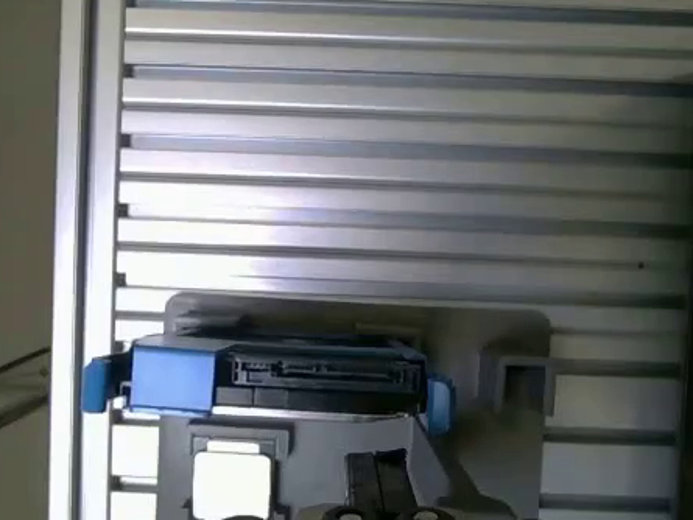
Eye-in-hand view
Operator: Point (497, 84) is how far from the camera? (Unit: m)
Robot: 0.354
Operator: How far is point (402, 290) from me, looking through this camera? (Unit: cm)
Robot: 34.8
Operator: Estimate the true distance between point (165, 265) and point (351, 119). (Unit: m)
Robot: 0.133
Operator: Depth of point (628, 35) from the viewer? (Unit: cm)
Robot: 35.6
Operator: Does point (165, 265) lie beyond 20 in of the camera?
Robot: No
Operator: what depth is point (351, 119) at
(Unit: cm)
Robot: 35.2
